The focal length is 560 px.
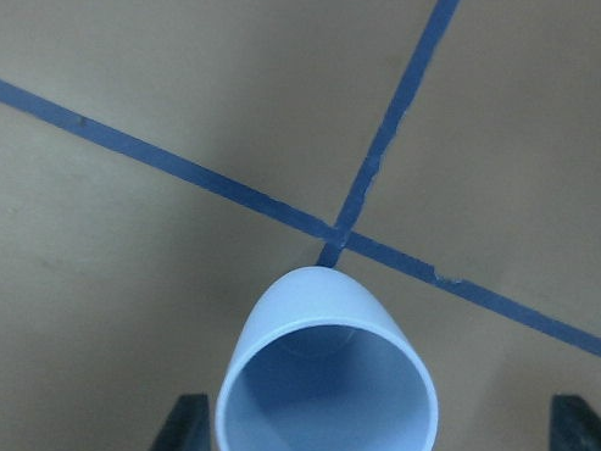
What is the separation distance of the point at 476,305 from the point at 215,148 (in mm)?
180

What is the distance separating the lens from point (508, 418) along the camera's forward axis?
357 millimetres

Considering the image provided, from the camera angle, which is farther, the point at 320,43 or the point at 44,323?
the point at 44,323

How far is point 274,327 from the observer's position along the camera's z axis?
22.1 centimetres

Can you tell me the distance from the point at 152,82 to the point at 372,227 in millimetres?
147

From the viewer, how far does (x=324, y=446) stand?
258 mm

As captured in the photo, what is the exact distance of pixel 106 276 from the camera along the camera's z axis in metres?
0.336

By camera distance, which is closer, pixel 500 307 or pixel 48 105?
pixel 48 105

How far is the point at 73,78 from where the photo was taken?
12.26 inches

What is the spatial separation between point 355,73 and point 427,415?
7.07 inches

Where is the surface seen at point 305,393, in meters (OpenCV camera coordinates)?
(0.003, 0.086, 0.294)

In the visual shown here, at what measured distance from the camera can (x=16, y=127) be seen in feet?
1.042

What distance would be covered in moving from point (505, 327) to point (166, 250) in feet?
0.685

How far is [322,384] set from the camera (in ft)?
0.986

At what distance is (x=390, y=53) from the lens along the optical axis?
305 mm

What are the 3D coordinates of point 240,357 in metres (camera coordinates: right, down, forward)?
(-0.023, 0.051, 0.223)

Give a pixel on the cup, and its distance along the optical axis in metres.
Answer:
(328, 401), 0.288 metres
